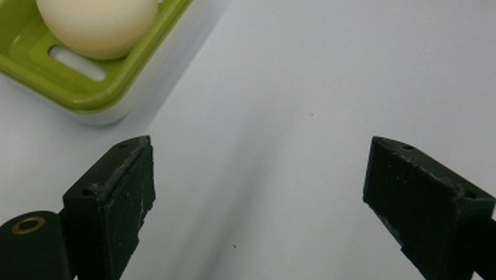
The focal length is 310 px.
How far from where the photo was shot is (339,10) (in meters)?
0.237

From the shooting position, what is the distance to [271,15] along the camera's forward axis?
22.8cm

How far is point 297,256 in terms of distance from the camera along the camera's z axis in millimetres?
180

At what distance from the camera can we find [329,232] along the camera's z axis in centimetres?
18.6

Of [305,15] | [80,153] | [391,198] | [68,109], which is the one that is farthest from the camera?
[305,15]

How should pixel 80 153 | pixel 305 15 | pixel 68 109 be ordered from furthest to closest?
1. pixel 305 15
2. pixel 80 153
3. pixel 68 109

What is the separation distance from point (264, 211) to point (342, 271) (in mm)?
56

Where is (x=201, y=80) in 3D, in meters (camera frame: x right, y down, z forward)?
(-0.032, -0.040, 0.204)

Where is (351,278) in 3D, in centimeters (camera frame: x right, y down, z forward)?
(6.0, 8.0, 18.1)

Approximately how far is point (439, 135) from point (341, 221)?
0.095 m

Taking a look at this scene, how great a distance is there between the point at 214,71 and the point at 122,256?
154 mm

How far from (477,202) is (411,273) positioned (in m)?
0.145

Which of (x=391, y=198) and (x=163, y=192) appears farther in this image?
(x=163, y=192)

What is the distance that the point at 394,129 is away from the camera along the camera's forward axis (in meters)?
0.212

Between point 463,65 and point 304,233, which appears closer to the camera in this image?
point 304,233

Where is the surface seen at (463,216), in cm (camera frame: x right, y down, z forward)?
(4.6, 1.6, 6.8)

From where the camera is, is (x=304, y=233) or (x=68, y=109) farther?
(x=304, y=233)

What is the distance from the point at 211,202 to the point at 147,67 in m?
0.087

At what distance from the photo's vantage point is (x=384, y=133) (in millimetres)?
210

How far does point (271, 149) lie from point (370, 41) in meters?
0.115

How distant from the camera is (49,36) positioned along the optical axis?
0.191 meters

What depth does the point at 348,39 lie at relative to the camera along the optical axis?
23.0 centimetres

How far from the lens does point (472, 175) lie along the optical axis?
0.210 meters
